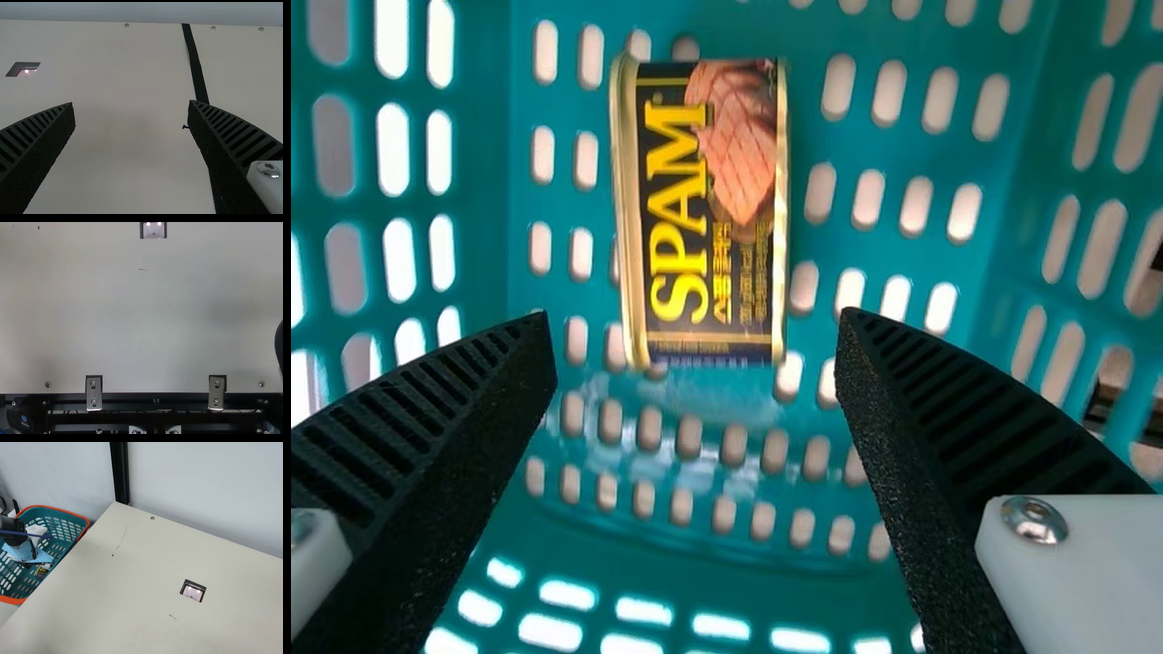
1. The surface at [696, 398] from the surface at [967, 175], distance? Give it in mm. Return JSON.
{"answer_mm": 138}
2. what depth is the can located at [699, 210] at
Give it in mm. Return JSON.
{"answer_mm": 154}
3. Find the distance between the surface at [722, 600] and the camera. Give it in mm. Return JSON.
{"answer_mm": 233}
4. Is the surface at [1128, 323] less than 250 millimeters from the camera? Return JSON.
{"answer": true}
5. What distance separates the surface at [571, 183] from the camera? Give it in mm. Return JSON.
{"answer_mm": 212}
6. Now determine: the surface at [364, 627] or the surface at [551, 412], which is farther from the camera? Return JSON.
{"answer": "surface at [551, 412]"}
7. distance from camera to the surface at [696, 398]? Give it in mm. Return JSON.
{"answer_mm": 230}
